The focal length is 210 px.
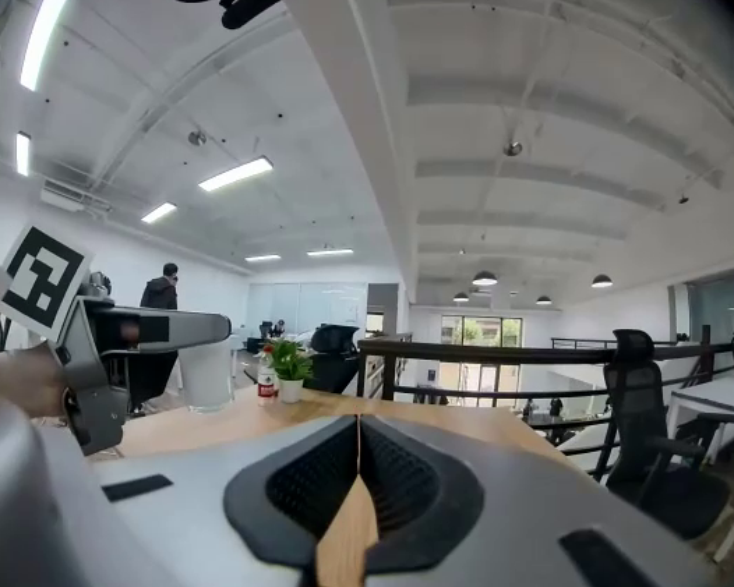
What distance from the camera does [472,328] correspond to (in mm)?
6810

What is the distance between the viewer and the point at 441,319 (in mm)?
7100

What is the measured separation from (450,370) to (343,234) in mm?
6584

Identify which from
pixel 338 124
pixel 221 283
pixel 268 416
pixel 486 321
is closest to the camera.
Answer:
pixel 268 416

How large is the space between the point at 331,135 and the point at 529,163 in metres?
3.134

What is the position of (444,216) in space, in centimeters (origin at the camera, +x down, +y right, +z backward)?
(-176.8, 176.4, -462.0)

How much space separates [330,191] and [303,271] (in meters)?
3.050

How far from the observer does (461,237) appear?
5376 millimetres

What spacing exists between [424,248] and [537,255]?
3.318 m

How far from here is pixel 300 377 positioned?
2.583ft

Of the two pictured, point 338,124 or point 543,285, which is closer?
point 338,124

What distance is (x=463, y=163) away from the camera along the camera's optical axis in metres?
3.123

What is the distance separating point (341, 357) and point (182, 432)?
2.670ft

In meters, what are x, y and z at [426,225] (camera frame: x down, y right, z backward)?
(-1.595, 1.372, -4.770)

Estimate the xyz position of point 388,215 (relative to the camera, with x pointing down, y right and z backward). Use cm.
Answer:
(-75.6, 21.0, -199.9)

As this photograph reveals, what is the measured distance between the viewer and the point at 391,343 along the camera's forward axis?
3.523 feet

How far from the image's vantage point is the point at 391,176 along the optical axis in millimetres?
1452

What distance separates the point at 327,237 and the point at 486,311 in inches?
227.86

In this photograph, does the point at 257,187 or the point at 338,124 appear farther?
the point at 257,187

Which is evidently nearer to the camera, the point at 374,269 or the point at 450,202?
the point at 450,202

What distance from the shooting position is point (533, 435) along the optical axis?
511 millimetres

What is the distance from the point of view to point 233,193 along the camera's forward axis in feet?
12.828

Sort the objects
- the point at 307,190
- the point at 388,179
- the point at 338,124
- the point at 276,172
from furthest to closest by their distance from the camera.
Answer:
the point at 307,190 → the point at 276,172 → the point at 338,124 → the point at 388,179
